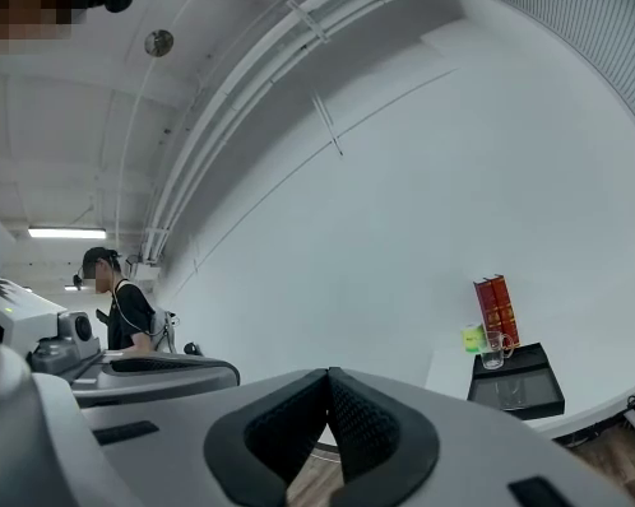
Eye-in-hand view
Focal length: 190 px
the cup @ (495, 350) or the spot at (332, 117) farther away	the spot at (332, 117)
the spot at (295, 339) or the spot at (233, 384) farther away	the spot at (295, 339)
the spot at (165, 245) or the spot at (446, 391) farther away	the spot at (165, 245)
